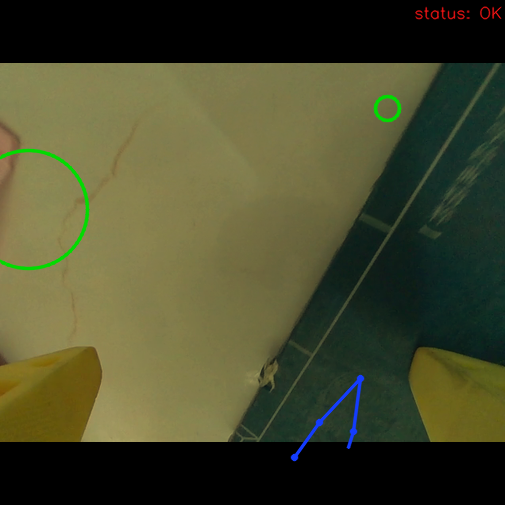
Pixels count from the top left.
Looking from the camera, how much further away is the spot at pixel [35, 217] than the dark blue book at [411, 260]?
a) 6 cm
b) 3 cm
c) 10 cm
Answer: a)
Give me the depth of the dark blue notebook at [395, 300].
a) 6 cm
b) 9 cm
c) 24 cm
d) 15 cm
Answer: b)
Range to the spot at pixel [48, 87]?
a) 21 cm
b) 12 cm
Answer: b)
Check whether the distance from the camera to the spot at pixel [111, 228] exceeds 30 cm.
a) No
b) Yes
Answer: a)
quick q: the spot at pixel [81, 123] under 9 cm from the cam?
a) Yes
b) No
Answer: b)
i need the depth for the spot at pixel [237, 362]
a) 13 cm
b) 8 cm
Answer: a)
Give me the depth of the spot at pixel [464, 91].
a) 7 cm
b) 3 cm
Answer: a)
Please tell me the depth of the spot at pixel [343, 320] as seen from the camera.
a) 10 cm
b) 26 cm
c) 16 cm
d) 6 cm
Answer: a)
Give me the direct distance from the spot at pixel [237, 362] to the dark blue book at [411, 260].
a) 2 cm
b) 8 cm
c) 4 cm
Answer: b)
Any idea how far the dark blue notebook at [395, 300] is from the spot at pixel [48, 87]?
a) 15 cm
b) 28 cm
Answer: a)
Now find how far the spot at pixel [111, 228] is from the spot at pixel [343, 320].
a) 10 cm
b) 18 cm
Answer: a)
